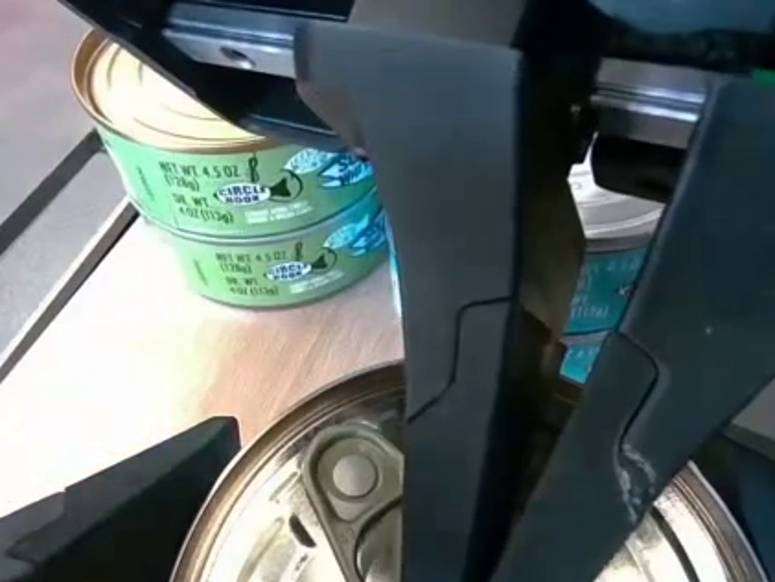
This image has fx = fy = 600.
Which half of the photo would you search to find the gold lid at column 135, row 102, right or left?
Left

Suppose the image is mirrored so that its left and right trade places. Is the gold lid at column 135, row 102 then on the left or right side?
Right

